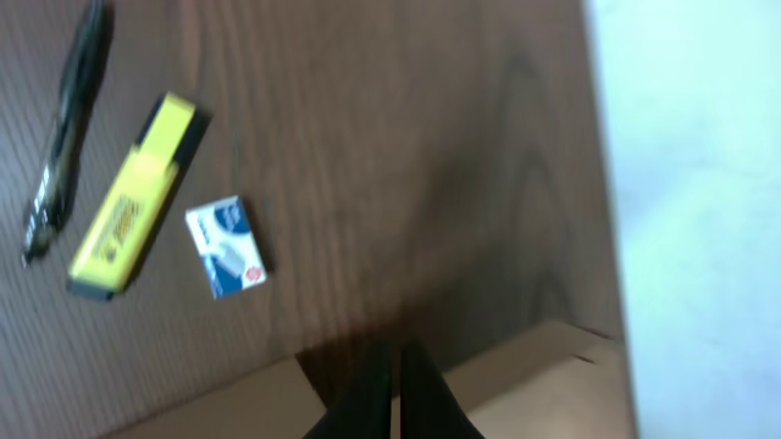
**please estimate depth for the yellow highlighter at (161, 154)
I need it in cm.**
21.4 cm

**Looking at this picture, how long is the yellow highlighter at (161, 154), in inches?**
4.6 in

